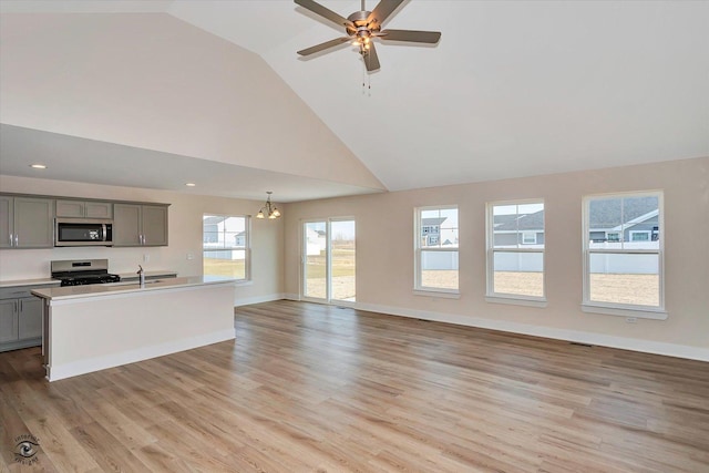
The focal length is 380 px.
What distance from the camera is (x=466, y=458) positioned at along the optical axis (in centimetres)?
250

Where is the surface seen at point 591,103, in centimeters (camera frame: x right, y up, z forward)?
(252, 142, 402)

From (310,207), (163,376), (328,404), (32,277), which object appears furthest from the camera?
(310,207)

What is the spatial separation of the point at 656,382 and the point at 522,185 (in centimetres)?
301

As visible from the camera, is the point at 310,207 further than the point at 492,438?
Yes

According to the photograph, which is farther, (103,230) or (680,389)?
(103,230)

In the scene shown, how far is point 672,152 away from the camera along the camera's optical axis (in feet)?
14.5

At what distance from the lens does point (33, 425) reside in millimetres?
2932

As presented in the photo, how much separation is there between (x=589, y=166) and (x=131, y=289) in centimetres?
601

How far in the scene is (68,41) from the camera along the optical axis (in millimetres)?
3111

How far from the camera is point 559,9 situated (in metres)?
3.21

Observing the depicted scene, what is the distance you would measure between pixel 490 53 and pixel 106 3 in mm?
3414

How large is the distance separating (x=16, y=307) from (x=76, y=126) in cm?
327

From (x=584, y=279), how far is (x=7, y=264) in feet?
26.4

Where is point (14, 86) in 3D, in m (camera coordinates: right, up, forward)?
(-2.64, 1.16, 2.93)

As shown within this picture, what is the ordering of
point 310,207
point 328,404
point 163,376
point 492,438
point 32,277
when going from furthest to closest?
1. point 310,207
2. point 32,277
3. point 163,376
4. point 328,404
5. point 492,438

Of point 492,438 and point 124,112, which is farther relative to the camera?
point 124,112

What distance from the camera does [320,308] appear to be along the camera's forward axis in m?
7.84

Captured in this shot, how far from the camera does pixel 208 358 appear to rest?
181 inches

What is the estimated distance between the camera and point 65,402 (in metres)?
3.36

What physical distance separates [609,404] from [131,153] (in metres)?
5.14

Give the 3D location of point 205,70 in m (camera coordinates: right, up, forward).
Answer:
(-1.59, 1.77, 4.02)

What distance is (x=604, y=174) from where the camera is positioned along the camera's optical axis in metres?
5.03
